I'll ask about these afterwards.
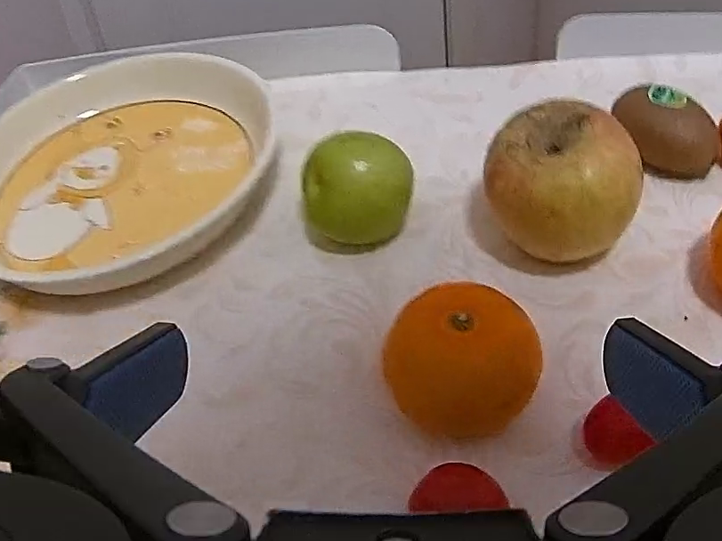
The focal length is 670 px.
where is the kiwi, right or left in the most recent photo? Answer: right
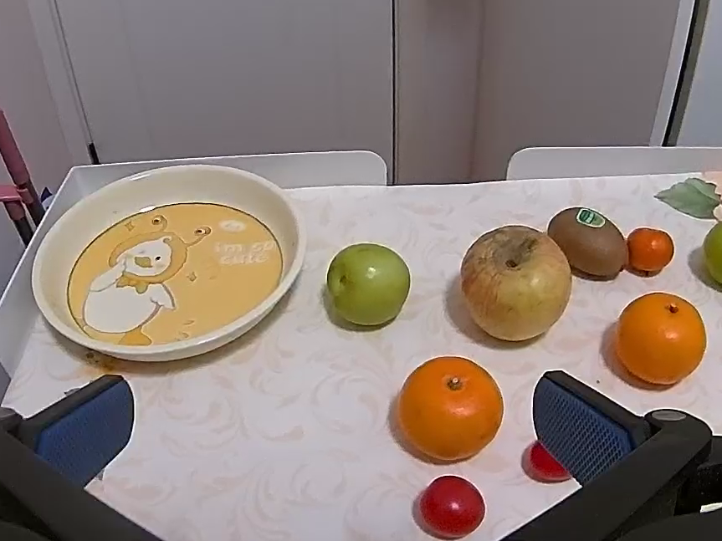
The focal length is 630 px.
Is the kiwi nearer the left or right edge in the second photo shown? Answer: right
